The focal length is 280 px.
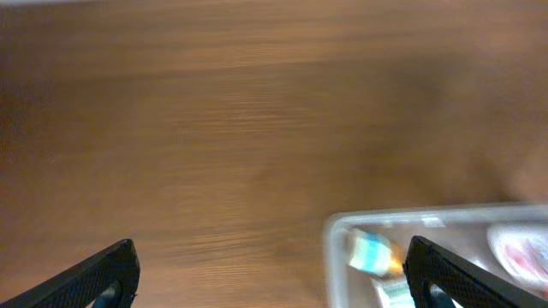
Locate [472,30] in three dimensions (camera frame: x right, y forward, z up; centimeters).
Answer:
(31.4, 43.8, 19.8)

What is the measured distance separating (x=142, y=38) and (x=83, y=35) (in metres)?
0.10

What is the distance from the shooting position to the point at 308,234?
36.0 cm

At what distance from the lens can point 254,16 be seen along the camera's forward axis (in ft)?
1.48

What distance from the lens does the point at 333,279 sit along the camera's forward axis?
13.59 inches

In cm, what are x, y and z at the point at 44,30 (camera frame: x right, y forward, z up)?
(-37.6, 45.0, 20.3)

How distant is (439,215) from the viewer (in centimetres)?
36.3

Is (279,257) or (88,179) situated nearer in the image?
(279,257)

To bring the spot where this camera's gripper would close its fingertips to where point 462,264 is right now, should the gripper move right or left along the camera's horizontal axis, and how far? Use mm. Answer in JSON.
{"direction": "right", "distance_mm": 50}

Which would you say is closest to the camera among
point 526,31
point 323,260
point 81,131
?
point 323,260

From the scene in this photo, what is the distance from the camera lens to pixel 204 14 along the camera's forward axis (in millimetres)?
453

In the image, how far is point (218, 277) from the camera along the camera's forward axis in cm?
34.8

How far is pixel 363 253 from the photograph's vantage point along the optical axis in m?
0.32

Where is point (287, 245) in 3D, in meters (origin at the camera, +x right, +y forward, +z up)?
(0.015, 0.357, -0.117)

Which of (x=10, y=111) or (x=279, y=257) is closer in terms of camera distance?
(x=279, y=257)

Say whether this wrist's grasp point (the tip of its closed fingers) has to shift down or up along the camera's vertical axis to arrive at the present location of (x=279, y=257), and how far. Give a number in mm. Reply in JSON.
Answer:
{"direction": "down", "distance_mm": 98}

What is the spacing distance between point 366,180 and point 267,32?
27.5 centimetres

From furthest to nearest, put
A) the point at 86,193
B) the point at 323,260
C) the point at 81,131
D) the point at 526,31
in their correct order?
the point at 526,31 → the point at 81,131 → the point at 86,193 → the point at 323,260

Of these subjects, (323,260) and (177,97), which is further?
(177,97)

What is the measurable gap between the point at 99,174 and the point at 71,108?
11.7cm

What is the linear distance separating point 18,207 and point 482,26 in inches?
29.05

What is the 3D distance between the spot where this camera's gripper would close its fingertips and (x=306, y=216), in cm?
27.8

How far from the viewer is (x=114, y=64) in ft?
1.42

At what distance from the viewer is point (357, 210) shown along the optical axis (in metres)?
0.37

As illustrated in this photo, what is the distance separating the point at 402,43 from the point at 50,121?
1.794 ft

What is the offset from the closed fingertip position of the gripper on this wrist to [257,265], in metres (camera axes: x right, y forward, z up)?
(-0.022, 0.256, -0.107)

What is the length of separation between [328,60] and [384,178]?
19.7 centimetres
